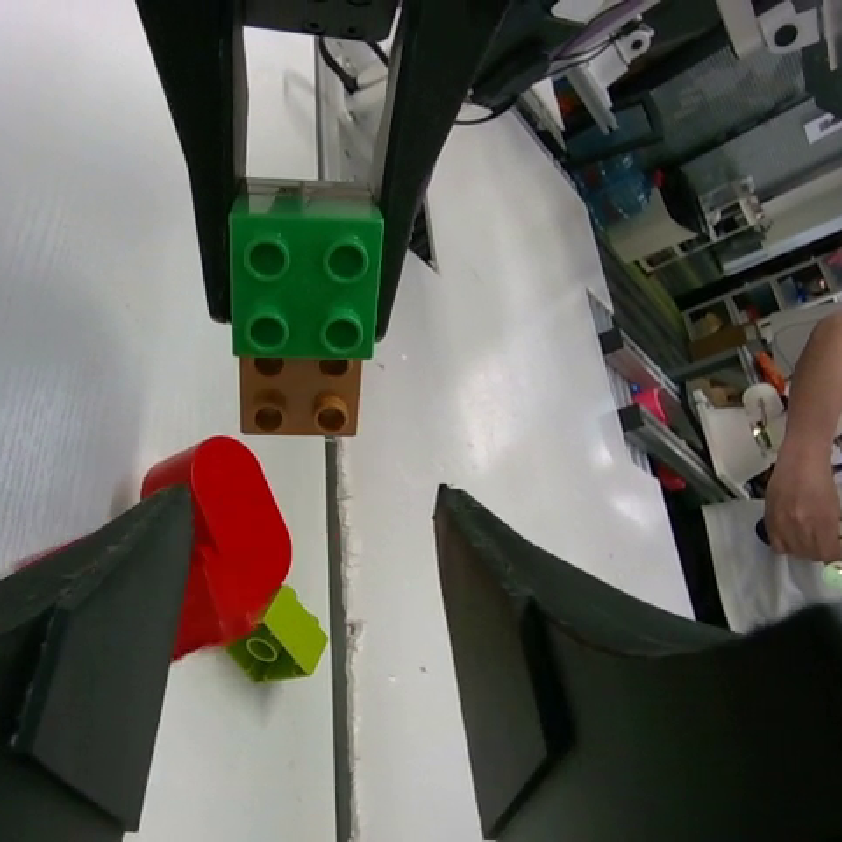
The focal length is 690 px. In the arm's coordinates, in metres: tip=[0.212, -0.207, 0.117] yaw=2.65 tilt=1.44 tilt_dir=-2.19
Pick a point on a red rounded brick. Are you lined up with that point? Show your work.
Red rounded brick: at (227, 528)
Where the gripper would land if it went straight down: (47, 611)
Offset right in the image ≈ 0.048 m
Offset up in the image ≈ 0.035 m
Image right, in the arm's axes = (cos(yaw), sin(yaw)) = (cos(2.65), sin(2.65)) = (-0.882, 0.472)
Image up, in the arm's axes = (-sin(yaw), cos(yaw)) = (-0.472, -0.882)
Move = offset right * image right + offset up * image up = 0.048 * (-0.882, 0.472) + 0.035 * (-0.472, -0.882) = (-0.059, -0.008) m
Target = tip + move = (0.212, -0.207) + (-0.059, -0.008) = (0.153, -0.215) m
Distance to move = sqrt((-0.059)^2 + (-0.008)^2) = 0.060 m
Lined up (within 0.02 m)? 0.060 >= 0.02, so no
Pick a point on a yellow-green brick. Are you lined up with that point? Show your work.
Yellow-green brick: at (278, 644)
Where the gripper would land if it went straight down: (47, 611)
Offset right in the image ≈ 0.081 m
Offset up in the image ≈ -0.002 m
Image right, in the arm's axes = (cos(yaw), sin(yaw)) = (cos(2.65), sin(2.65)) = (-0.882, 0.472)
Image up, in the arm's axes = (-sin(yaw), cos(yaw)) = (-0.472, -0.882)
Move = offset right * image right + offset up * image up = 0.081 * (-0.882, 0.472) + (-0.002) * (-0.472, -0.882) = (-0.070, 0.040) m
Target = tip + move = (0.212, -0.207) + (-0.070, 0.040) = (0.142, -0.167) m
Distance to move = sqrt((-0.070)^2 + 0.040^2) = 0.081 m
Lined up (within 0.02 m)? 0.081 >= 0.02, so no
